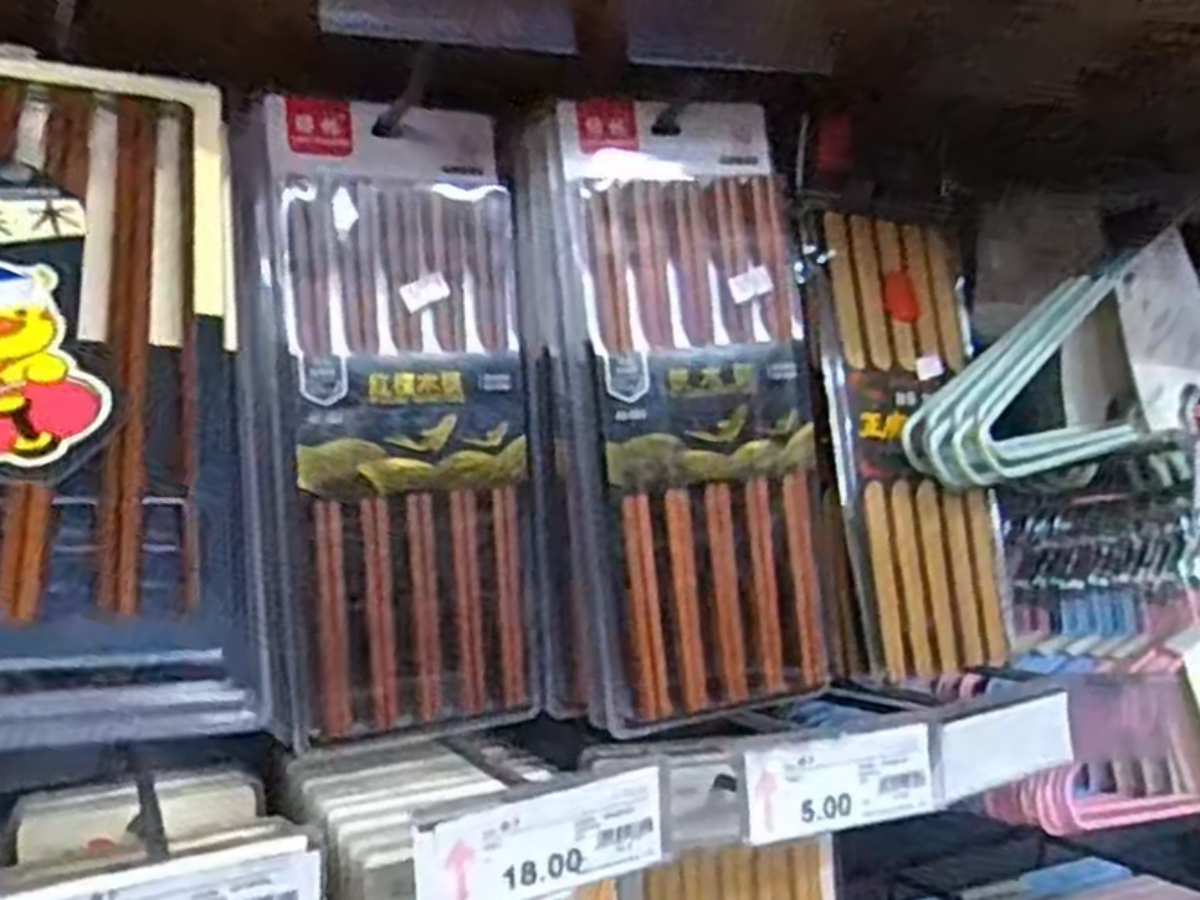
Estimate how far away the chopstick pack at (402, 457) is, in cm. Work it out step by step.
Edge pixels: (365, 102), (390, 734)
True size: about 29.4 cm
Size in the image = sqrt((390 - 365)^2 + (734 - 102)^2) = 632 px
Focal length: about 1090 px
Distance = focal length * true size / size in the image = 1090 * 29.4 / 632 = 50.7 cm
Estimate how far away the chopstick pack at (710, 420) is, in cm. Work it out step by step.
Edge pixels: (652, 101), (699, 719)
True size: about 29.9 cm
Size in the image = sqrt((699 - 652)^2 + (719 - 101)^2) = 620 px
Distance = focal length * true size / size in the image = 1090 * 29.9 / 620 = 52.6 cm
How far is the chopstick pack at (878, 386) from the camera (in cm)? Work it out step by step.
Edge pixels: (867, 213), (943, 676)
True size: about 26.5 cm
Size in the image = sqrt((943 - 867)^2 + (676 - 213)^2) = 469 px
Distance = focal length * true size / size in the image = 1090 * 26.5 / 469 = 61.6 cm
